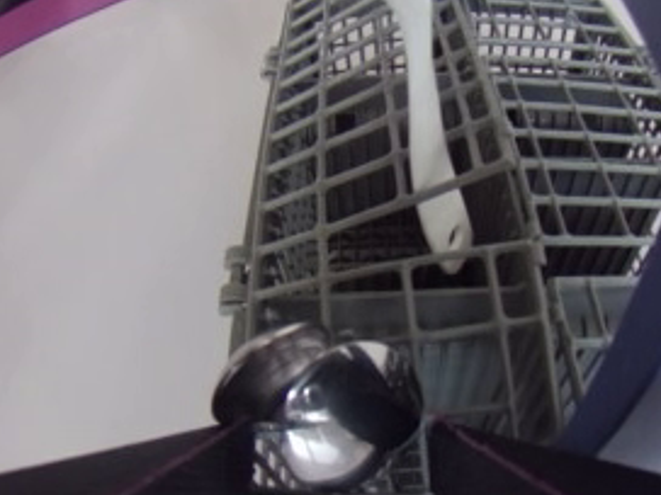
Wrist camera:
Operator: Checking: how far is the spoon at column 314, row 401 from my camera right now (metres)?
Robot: 0.117
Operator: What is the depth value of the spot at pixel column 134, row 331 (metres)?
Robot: 0.276
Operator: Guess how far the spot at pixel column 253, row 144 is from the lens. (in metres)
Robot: 0.357
